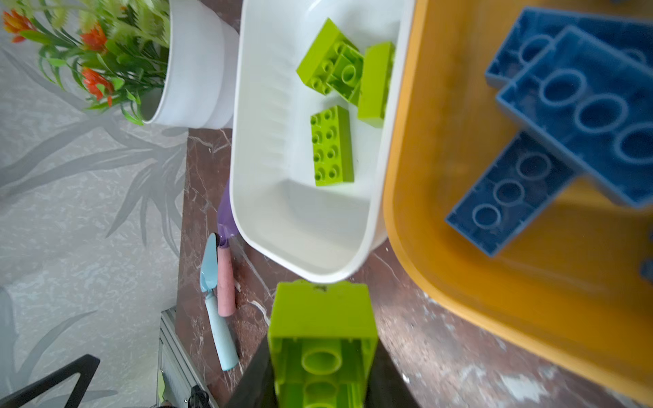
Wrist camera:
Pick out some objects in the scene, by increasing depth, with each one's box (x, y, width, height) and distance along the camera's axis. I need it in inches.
- blue toy brick: [446, 132, 131, 124]; 4.7 in
- orange plastic bin: [384, 0, 269, 405]; 4.8 in
- artificial flower plant: [2, 0, 168, 125]; 7.8 in
- white flower pot: [141, 0, 98, 129]; 8.8 in
- white plastic bin: [230, 0, 185, 283]; 9.2 in
- light blue toy trowel: [200, 233, 38, 138]; 13.7 in

